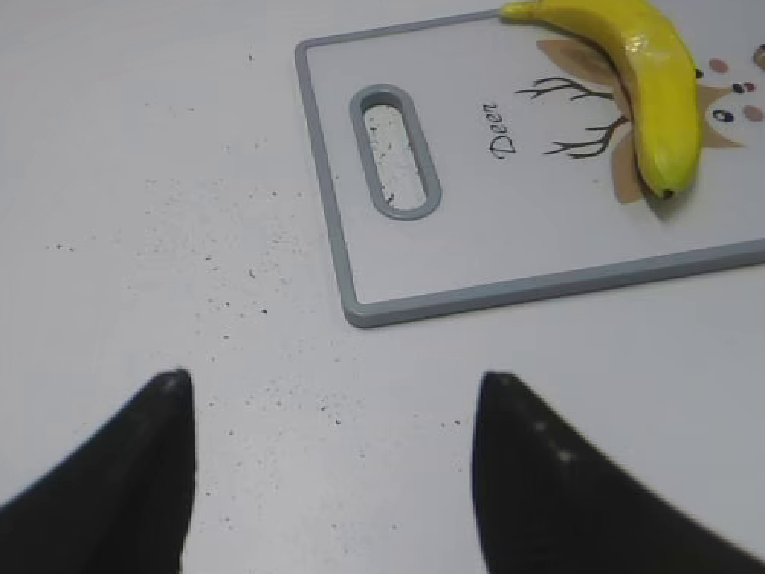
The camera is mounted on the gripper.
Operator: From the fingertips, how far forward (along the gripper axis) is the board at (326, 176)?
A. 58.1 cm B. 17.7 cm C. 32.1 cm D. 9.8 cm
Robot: C.
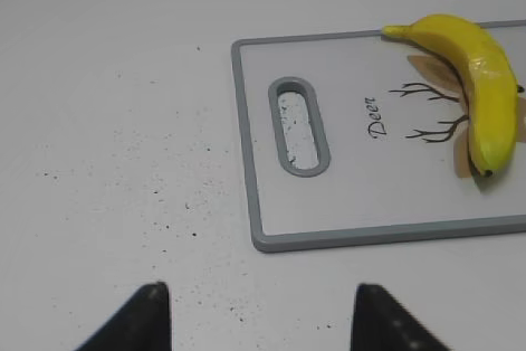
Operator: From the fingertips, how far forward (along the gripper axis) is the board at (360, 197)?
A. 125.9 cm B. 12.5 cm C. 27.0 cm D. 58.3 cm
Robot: C.
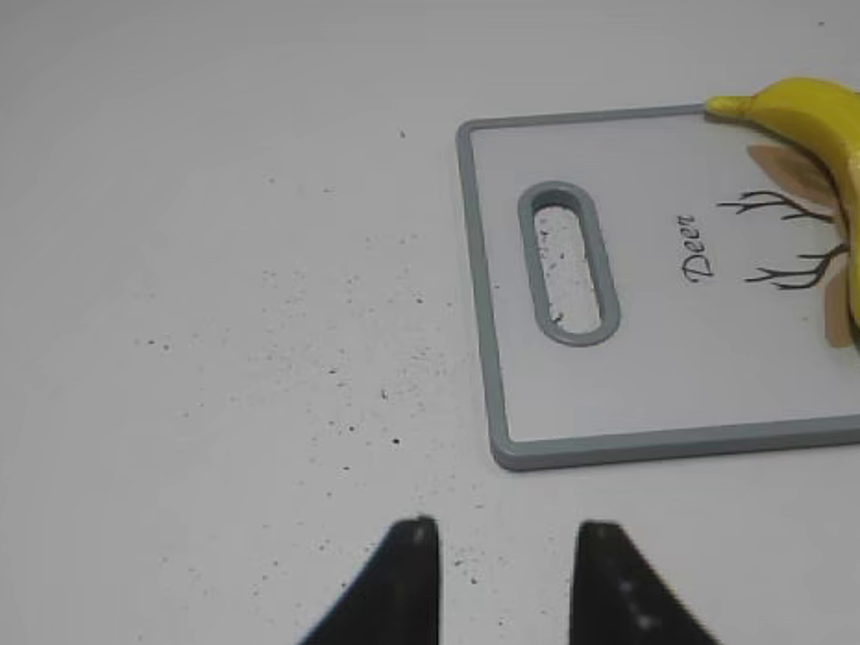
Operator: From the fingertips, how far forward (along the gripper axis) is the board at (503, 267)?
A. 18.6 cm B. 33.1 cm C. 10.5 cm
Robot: B.
